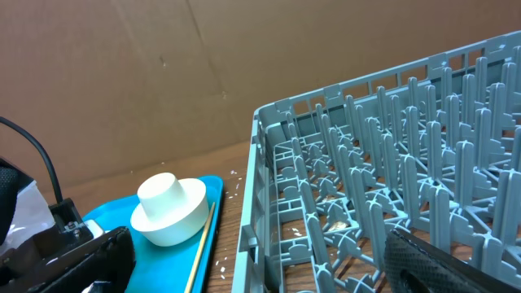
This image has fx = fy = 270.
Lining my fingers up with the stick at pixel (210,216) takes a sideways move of 0.074 metres to the left.
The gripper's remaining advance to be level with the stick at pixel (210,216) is 0.249 metres.
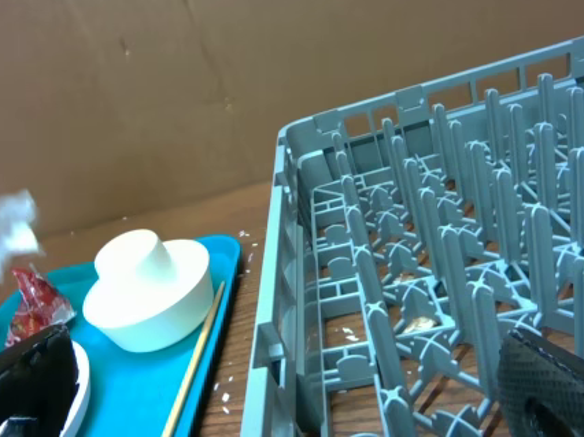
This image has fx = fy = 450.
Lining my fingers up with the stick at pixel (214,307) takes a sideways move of 0.066 metres to the left.
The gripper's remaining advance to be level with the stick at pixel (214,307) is 0.249 metres.
